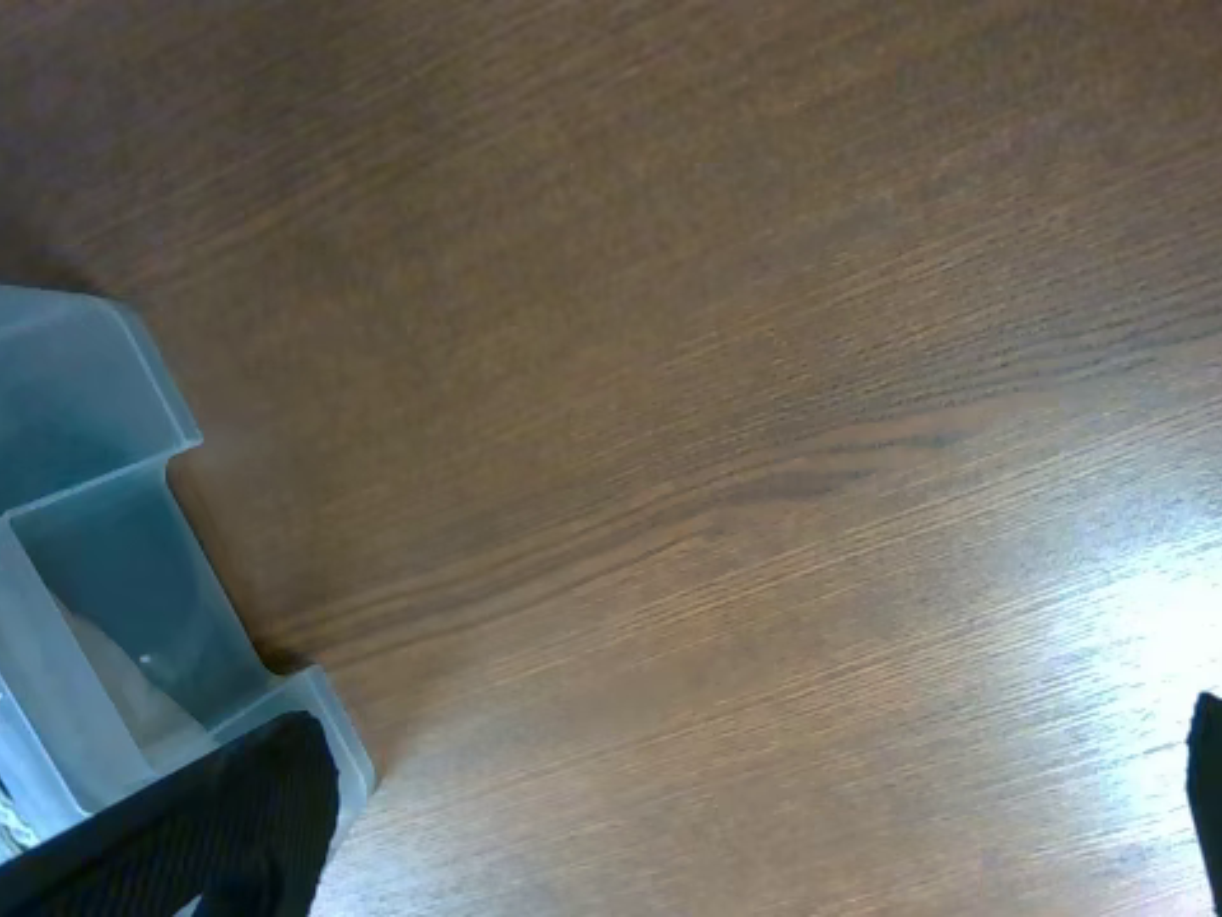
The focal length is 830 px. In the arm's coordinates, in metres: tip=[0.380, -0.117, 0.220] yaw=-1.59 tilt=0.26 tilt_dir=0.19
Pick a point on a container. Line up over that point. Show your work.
Container: pixel (52, 671)
Going straight down, the gripper lands at: (761, 443)
Offset right in the image ≈ -0.194 m
Offset up in the image ≈ -0.048 m
Image right, in the arm's axes = (cos(yaw), sin(yaw)) = (cos(-1.59), sin(-1.59)) = (-0.019, -1.000)
Image up, in the arm's axes = (-sin(yaw), cos(yaw)) = (1.000, -0.019)
Move = offset right × image right + offset up × image up = -0.194 × (-0.019, -1.000) + (-0.048) × (1.000, -0.019) = (-0.044, 0.195) m
New position = tip + move = (0.380, -0.117) + (-0.044, 0.195) = (0.336, 0.078) m
Length of the move = √((-0.044)² + 0.195²) = 0.200 m
Lined up already (within 0.02 m)? 0.200 ≥ 0.02, so no
